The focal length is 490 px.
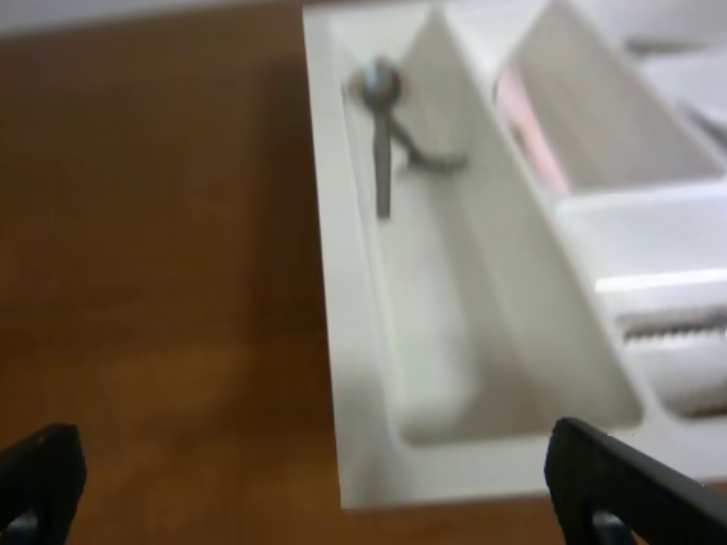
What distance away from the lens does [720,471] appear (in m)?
0.144

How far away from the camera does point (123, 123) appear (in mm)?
359

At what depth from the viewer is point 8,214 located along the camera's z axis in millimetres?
299

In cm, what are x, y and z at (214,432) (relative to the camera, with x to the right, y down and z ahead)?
(-6.3, 6.7, 20.1)

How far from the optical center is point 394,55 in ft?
1.182

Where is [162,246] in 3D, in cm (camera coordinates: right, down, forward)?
(-11.6, -1.5, 27.3)

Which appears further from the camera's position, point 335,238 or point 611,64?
point 611,64

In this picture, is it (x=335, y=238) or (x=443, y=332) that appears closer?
(x=335, y=238)

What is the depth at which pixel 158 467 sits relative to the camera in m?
0.192

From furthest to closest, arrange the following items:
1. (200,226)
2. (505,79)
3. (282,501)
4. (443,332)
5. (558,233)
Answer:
(505,79), (200,226), (443,332), (558,233), (282,501)

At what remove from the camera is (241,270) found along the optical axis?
259 mm

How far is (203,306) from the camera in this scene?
0.802ft

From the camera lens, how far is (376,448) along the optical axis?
14.5 cm

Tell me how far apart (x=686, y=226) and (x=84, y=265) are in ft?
1.000

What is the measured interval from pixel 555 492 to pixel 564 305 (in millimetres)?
116

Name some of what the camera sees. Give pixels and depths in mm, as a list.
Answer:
- small spoon (383, 129): 335 mm
- tray (353, 409): 153 mm

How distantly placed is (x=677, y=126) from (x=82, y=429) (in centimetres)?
30.9

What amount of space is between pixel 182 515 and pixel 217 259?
131mm
